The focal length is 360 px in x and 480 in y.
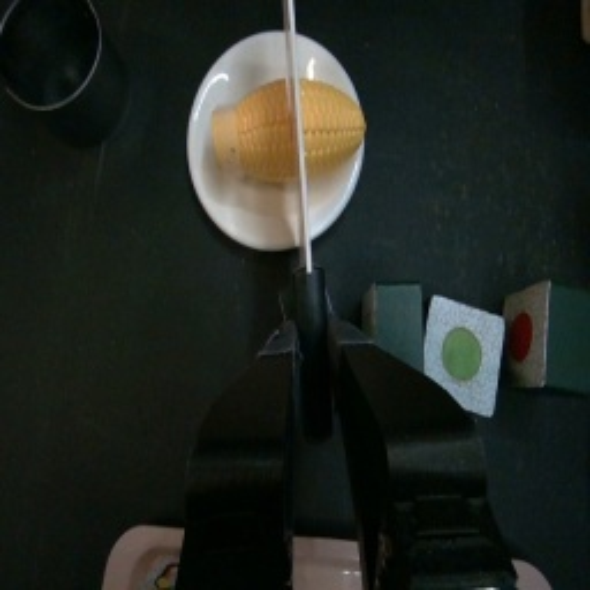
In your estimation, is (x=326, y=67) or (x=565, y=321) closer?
(x=565, y=321)

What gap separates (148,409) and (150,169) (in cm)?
10.4

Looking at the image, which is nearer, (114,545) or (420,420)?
(420,420)

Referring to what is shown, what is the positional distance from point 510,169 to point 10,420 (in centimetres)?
30.1

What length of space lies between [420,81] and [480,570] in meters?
0.210

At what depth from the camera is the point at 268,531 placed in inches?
2.75

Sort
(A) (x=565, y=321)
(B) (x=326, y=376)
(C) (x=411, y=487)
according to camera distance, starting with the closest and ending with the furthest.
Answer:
(C) (x=411, y=487), (B) (x=326, y=376), (A) (x=565, y=321)

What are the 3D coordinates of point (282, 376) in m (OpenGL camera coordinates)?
(-0.004, -0.017, -0.099)

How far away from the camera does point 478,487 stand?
7.2 cm

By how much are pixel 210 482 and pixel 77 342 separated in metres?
0.166

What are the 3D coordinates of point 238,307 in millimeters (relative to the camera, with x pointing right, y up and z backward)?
(-32, -6, -202)

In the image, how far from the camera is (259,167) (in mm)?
181

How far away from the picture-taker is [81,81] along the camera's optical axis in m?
0.219

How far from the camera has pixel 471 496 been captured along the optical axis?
2.82 inches

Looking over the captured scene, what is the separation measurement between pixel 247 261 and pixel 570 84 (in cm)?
21.3

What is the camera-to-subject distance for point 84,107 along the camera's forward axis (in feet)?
0.631

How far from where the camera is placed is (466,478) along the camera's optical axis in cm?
7.1

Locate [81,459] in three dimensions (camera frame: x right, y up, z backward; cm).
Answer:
(-11.4, -6.6, -19.0)

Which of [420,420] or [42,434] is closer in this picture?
[420,420]

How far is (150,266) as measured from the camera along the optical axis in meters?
0.205

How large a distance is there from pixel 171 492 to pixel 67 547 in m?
0.056

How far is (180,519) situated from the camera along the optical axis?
0.187 meters

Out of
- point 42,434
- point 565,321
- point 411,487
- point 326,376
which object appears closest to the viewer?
point 411,487
